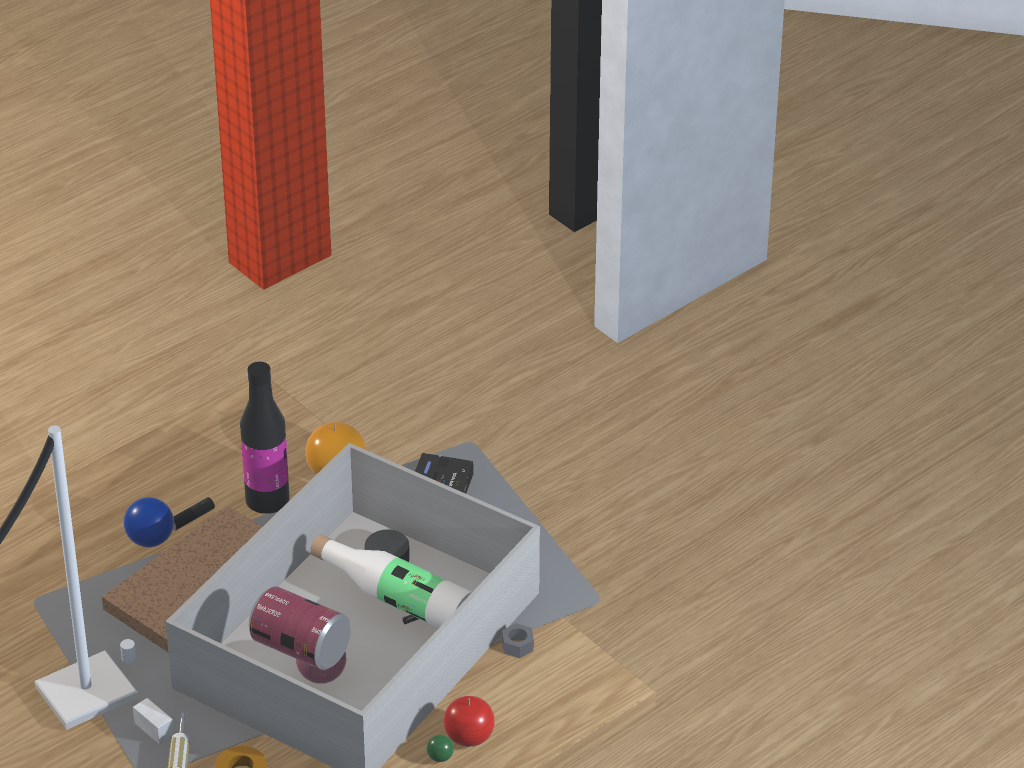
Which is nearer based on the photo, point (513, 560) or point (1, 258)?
point (513, 560)

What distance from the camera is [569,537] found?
16.751 ft

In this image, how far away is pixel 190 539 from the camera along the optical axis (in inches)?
164.38

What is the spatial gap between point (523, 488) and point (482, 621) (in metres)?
1.196

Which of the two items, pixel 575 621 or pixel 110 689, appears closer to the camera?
pixel 110 689

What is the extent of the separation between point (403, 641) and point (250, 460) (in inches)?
13.32

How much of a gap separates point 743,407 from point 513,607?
4.448ft

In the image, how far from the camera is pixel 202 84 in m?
6.075

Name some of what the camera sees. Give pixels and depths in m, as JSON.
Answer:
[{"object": "nut", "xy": [517, 634], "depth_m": 4.063}, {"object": "battery", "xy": [193, 513], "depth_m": 4.229}]

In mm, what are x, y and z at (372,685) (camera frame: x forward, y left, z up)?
(4002, 178, -384)

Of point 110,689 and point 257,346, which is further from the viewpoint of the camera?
point 257,346

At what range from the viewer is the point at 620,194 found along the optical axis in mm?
5269

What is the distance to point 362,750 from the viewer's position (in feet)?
12.605

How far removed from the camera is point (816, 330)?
5509 millimetres

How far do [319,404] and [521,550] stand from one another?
137.7 centimetres

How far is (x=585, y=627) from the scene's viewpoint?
4949 mm

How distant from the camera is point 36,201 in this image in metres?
5.790

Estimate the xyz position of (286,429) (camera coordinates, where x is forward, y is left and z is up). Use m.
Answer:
(4.383, 0.314, -0.063)
